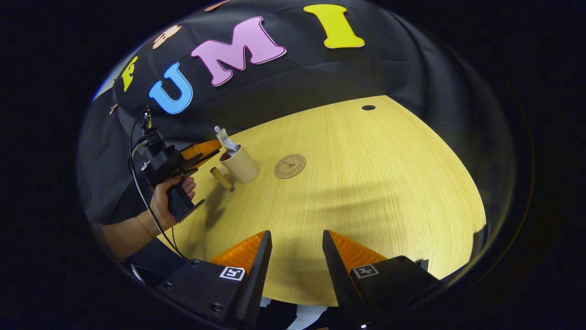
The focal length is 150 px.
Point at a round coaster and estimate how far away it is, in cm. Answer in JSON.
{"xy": [290, 166], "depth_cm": 38.5}
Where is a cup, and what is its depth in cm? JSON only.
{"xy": [242, 166], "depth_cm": 38.2}
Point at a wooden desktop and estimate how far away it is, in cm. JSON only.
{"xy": [375, 183], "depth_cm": 24.1}
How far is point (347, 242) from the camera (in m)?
0.111
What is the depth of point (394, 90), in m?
0.444
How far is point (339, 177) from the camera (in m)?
0.291
